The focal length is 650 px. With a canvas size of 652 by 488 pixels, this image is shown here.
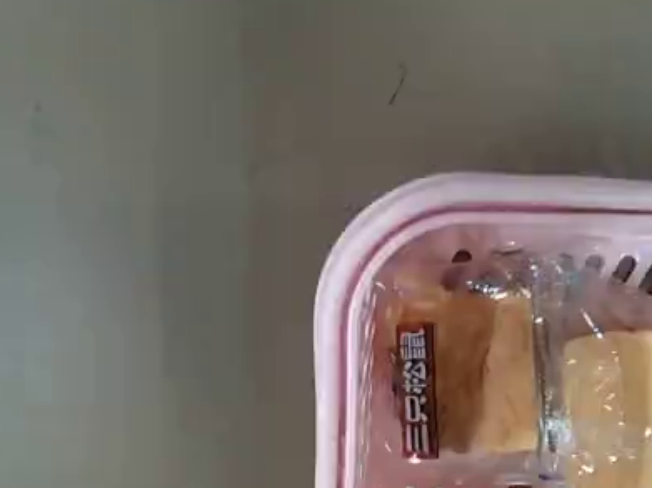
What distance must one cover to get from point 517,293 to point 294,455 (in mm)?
171

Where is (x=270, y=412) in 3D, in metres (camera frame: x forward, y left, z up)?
(0.369, 0.032, -0.098)

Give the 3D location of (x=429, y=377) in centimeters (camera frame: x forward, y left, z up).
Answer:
(28.8, -4.7, -6.1)

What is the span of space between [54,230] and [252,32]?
0.504 feet

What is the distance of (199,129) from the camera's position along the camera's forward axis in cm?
35.2

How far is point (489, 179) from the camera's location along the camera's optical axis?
0.629 feet

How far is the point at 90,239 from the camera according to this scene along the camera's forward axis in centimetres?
36.4

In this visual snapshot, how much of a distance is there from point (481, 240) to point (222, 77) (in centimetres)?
16.1

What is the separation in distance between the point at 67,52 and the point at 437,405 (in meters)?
0.263

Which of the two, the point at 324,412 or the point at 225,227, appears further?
the point at 225,227

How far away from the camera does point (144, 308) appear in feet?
1.204

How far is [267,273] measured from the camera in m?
0.359

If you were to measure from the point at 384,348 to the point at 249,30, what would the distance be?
17.7 centimetres

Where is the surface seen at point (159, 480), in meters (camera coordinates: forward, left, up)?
(0.380, 0.100, -0.142)

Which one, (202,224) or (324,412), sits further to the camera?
(202,224)

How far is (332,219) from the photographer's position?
13.91 inches

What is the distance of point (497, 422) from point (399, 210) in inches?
5.17

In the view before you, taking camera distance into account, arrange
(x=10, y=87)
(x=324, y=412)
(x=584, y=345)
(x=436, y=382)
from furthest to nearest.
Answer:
(x=10, y=87)
(x=436, y=382)
(x=584, y=345)
(x=324, y=412)

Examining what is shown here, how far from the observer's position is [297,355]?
364mm

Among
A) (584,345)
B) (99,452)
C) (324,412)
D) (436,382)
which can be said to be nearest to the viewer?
(324,412)

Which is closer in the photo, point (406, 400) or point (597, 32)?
point (406, 400)

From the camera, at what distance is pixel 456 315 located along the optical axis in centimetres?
29.4

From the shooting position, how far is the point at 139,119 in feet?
1.160
